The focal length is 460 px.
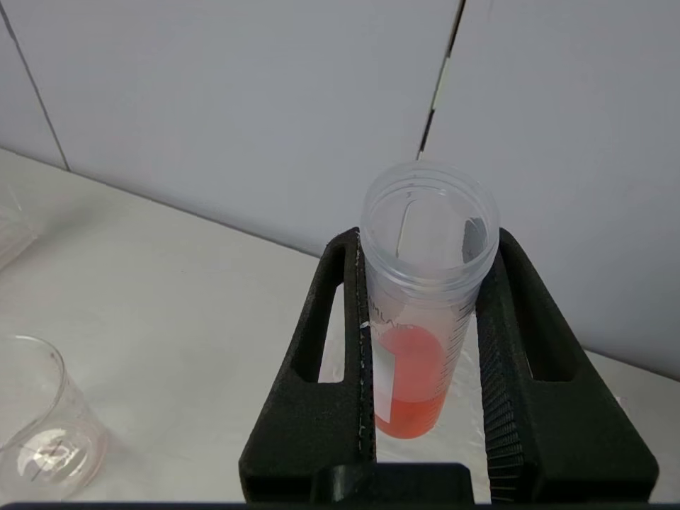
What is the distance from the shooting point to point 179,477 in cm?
35.4

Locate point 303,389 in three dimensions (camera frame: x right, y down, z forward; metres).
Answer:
(-0.006, 0.024, 0.083)

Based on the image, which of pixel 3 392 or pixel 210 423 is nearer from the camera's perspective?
pixel 3 392

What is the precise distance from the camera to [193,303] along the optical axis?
46.0cm

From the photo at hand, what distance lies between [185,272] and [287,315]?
0.380ft

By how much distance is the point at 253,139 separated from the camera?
447mm

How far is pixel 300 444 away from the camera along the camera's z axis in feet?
0.241

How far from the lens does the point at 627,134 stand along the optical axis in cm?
32.2

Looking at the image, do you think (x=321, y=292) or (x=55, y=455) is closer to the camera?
(x=321, y=292)

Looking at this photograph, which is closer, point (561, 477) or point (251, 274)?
point (561, 477)

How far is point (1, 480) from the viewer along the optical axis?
0.970 feet

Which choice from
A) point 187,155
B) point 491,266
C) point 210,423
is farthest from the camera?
point 187,155

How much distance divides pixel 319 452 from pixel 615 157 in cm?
35.7

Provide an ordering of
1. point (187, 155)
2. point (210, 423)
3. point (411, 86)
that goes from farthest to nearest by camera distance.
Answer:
point (187, 155) > point (210, 423) > point (411, 86)

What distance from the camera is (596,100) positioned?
1.034 feet

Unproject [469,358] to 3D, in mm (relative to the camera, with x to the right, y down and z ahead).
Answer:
(127, 101, 439)

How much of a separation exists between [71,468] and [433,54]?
0.384 meters

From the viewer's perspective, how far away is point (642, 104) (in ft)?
1.002

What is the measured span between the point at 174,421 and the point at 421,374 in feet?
1.023

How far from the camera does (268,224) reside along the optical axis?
522 millimetres

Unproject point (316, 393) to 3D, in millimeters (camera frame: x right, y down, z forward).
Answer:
(-4, 25, 83)

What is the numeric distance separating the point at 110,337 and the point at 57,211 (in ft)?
0.608

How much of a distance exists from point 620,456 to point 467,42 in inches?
12.49
